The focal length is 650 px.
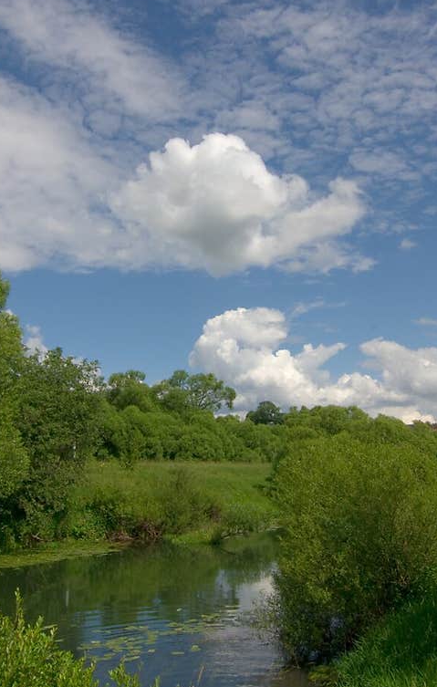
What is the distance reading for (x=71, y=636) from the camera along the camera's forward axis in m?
22.0

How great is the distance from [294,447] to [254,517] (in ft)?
96.3

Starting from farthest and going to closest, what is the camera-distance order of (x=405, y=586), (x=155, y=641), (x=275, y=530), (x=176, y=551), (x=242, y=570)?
(x=275, y=530), (x=176, y=551), (x=242, y=570), (x=155, y=641), (x=405, y=586)

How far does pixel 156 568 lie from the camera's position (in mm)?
37088

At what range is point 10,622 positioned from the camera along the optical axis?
30.1ft

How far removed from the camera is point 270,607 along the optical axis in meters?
19.7

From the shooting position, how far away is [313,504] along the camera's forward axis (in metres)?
18.3

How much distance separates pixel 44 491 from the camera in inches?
1664

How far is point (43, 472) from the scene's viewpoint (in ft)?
140

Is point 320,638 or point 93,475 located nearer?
point 320,638

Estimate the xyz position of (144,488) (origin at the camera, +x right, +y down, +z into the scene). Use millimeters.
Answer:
(-5700, 11170, 50440)

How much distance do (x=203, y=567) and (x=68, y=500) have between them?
12494 millimetres

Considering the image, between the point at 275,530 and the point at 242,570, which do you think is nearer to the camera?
the point at 242,570

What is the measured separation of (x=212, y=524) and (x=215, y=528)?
2069 millimetres

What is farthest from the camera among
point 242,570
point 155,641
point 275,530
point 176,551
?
point 275,530

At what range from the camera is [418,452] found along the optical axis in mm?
19709

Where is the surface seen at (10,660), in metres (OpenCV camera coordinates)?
(-2.44, 3.71, 7.72)

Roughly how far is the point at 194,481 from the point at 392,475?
126 ft

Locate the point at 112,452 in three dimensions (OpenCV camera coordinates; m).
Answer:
(-11.17, 11.55, 68.95)

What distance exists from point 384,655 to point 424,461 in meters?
5.87

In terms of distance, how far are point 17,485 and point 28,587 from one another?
698 centimetres

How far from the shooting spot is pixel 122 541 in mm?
46760
